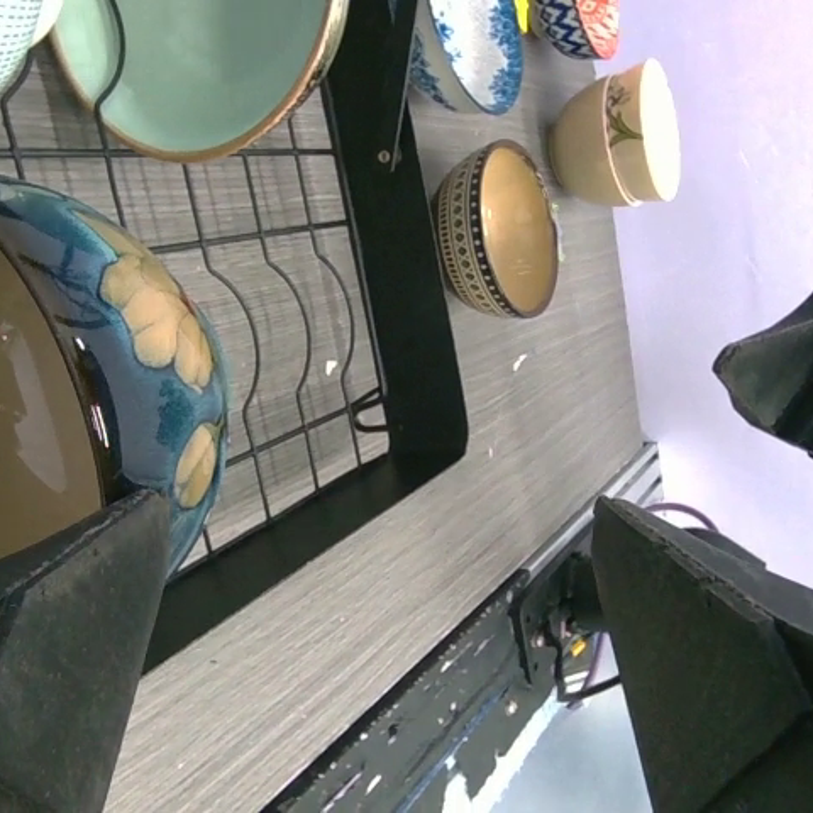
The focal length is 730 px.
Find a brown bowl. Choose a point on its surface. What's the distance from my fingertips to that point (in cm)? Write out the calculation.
Where the fingertips would meet: at (377, 499), depth ~ 14.9 cm
Brown bowl: at (507, 232), depth ~ 50.5 cm
Forward = object depth - fingertip depth = 50.5 - 14.9 = 35.6 cm
Right of the fingertips ~ 8.4 cm
Down from the fingertips ~ -14.1 cm
Distance = sqrt(forward**2 + right**2 + down**2) = sqrt(35.6**2 + 8.4**2 + (-14.1)**2) = 39.2 cm
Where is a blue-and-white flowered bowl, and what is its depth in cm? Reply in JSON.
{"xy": [466, 49], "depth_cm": 48.8}
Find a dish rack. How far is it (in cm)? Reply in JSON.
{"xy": [287, 227], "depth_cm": 34.3}
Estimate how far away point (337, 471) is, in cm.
39.7
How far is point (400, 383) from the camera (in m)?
0.39
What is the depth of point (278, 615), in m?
0.36
